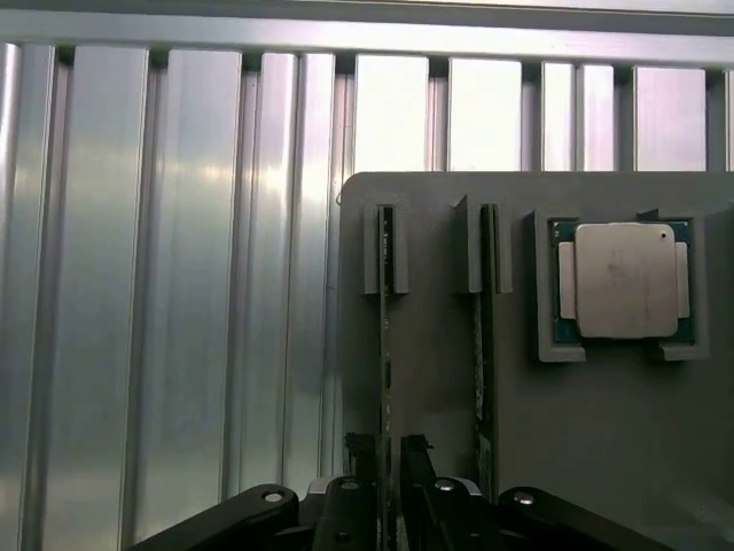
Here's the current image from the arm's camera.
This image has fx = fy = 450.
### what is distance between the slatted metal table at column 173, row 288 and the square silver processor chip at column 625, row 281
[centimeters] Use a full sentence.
The 3D distance between the slatted metal table at column 173, row 288 and the square silver processor chip at column 625, row 281 comes to 17.6 centimeters.

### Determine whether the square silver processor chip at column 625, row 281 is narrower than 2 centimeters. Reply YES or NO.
NO

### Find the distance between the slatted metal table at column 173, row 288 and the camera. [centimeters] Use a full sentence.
The slatted metal table at column 173, row 288 appears at a camera distance of 18.4 centimeters.

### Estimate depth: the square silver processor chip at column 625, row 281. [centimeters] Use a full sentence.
The range from the camera to the square silver processor chip at column 625, row 281 is 16.6 centimeters.

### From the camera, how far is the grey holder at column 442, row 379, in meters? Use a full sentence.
The range from the camera to the grey holder at column 442, row 379 is 0.177 meters.

